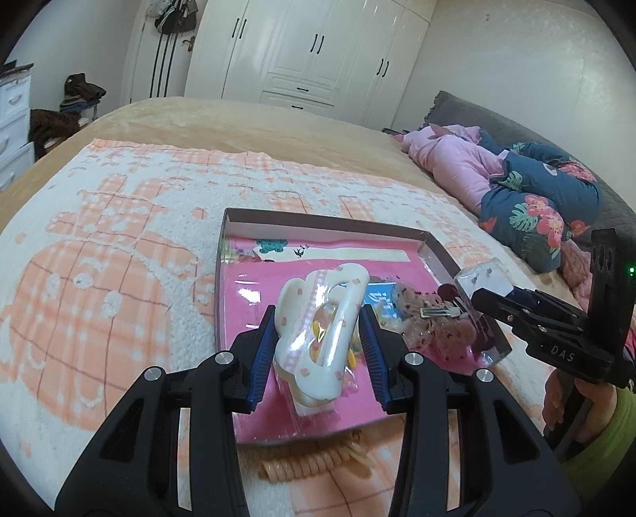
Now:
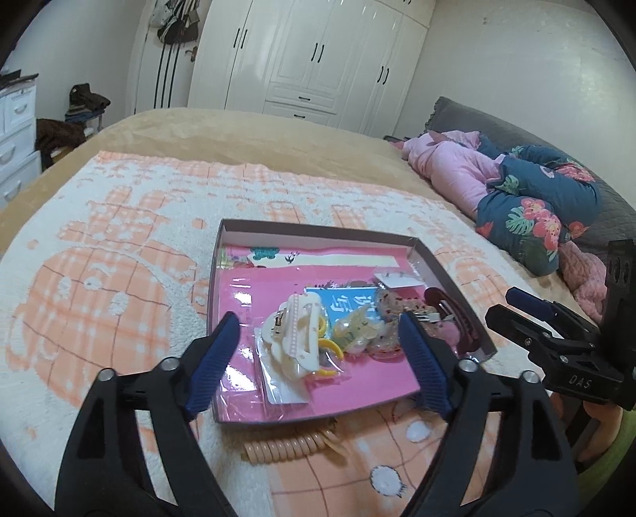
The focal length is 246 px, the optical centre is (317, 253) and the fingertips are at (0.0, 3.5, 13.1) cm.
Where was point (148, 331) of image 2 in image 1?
[145, 335]
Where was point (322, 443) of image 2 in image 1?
[346, 455]
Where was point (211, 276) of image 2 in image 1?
[217, 271]
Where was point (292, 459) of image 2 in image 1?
[315, 474]
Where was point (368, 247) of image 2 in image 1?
[378, 241]
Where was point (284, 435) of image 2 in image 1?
[305, 450]
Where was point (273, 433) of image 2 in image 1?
[292, 449]
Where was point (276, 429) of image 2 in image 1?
[296, 444]
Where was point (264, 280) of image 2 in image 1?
[272, 276]
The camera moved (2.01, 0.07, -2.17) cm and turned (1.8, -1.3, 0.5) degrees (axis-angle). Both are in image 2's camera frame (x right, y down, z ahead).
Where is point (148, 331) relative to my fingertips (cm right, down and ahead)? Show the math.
In image 1: (145, 335)
Lens distortion: noticeable, but triangulation still works here
Corrected for the turn = (145, 335) rotated by (-1.8, 1.3, -0.5) degrees = (152, 344)
Shift in y = 344 - 331 = 13 px
Pixels from centre = 344 - 253 = 91 px
Depth = (focal length * move down - pixels from centre * move ahead) / shift = (246 * 0.07 - 91 * (-2.17)) / 13 = (17.22 - (-197.47)) / 13 = 214.69 / 13 = 16.5 cm
Right of the camera ~ -14.5 cm
Down from the camera ~ 6.6 cm
From the fingertips = (right, down, depth) - fingertips = (-14.5, 6.6, 16.5) - (0.0, 3.5, 13.1) = (-14.5, 3.1, 3.4) cm
Would the fingertips close on that exact spot? no
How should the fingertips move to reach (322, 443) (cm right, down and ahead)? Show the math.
In image 1: (346, 455)
Lens distortion: too large to triangulate
Depth by eye ~ 13.7 cm
Right of the camera ~ 0.3 cm
Down from the camera ~ 13.6 cm
From the fingertips = (right, down, depth) - fingertips = (0.3, 13.6, 13.7) - (0.0, 3.5, 13.1) = (0.3, 10.1, 0.6) cm
Would the fingertips close on that exact spot? no
